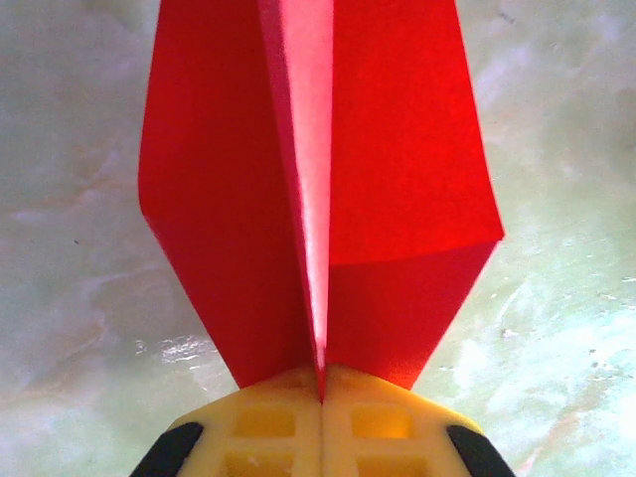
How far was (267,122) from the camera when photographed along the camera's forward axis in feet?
0.23

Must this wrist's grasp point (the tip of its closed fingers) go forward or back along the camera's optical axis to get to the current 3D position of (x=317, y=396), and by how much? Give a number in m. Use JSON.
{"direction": "back", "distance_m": 0.022}

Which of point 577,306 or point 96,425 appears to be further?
point 577,306

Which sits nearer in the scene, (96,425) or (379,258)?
(379,258)

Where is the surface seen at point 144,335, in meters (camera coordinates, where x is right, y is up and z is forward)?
(-0.049, -0.028, 0.110)

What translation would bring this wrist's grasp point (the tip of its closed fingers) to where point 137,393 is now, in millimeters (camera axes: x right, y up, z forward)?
(-54, -16, 19)

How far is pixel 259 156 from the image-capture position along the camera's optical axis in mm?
70

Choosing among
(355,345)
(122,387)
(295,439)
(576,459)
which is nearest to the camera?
(295,439)

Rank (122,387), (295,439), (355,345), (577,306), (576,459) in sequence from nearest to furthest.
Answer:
(295,439) → (355,345) → (122,387) → (577,306) → (576,459)

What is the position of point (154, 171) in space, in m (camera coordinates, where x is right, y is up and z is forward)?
(-0.030, 0.012, 0.072)

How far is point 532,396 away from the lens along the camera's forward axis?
0.478ft

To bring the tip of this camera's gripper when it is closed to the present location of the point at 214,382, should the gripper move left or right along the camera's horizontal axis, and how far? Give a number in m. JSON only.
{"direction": "left", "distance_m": 0.033}

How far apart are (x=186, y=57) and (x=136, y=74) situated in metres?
0.03

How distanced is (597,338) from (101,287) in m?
0.17

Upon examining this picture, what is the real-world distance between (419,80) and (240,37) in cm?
3.4

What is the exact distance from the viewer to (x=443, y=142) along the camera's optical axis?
0.07 metres

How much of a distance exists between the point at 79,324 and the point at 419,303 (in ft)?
0.30

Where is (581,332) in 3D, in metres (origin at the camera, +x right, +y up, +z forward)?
(0.097, -0.035, 0.143)

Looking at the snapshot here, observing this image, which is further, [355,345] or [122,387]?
[122,387]

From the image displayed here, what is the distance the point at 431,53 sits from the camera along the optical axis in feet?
0.24

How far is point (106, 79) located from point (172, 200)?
0.04 meters

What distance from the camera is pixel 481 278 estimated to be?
0.13 metres

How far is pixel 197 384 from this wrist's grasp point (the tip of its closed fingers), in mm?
46

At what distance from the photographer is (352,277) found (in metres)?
0.07

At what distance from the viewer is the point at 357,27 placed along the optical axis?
7.3 centimetres

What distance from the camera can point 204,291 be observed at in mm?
78

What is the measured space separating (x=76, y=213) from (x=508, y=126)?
123 mm
